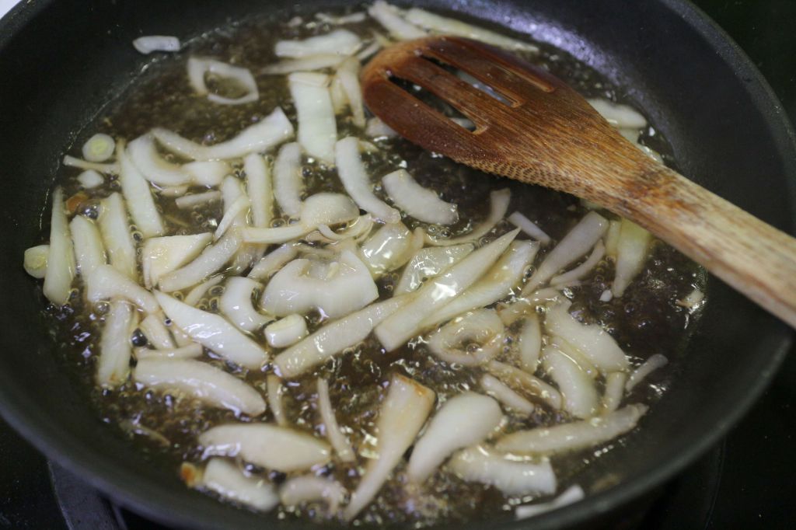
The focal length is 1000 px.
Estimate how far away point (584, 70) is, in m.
0.46
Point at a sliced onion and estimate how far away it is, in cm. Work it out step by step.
Pixel: (573, 433)
Edge pixels: (495, 448), (647, 410)
Size in pixels = √((647 − 495)² + (448 − 410)²) = 157 px
Physical size ≈ 5.2 cm
Depth = focal length × physical size ÷ size in pixels = 1000 × 5.2 ÷ 157 = 33.1 cm
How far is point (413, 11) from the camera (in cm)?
48.1
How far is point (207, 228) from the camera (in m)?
0.39
